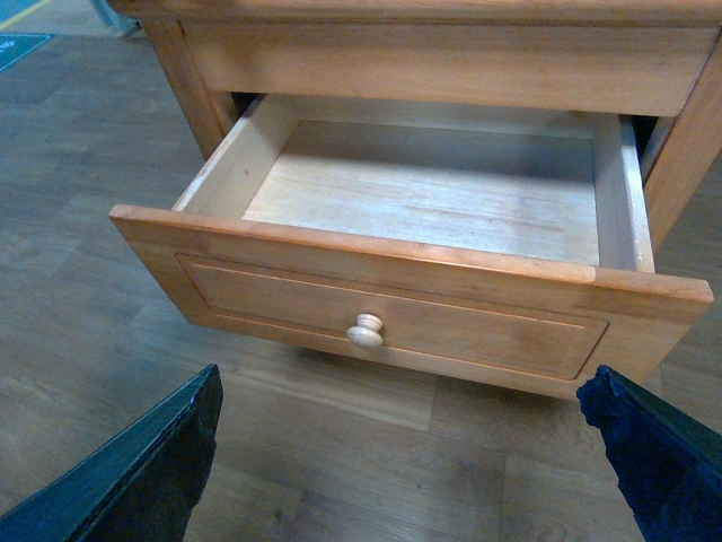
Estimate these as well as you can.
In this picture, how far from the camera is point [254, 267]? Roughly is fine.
31cm

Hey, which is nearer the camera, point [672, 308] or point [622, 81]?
point [672, 308]

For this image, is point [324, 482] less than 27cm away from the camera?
nope

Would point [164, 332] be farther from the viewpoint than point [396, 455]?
yep

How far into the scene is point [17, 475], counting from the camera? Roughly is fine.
63cm

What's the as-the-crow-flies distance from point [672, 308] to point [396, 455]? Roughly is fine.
43cm

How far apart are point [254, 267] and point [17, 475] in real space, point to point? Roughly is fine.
60cm

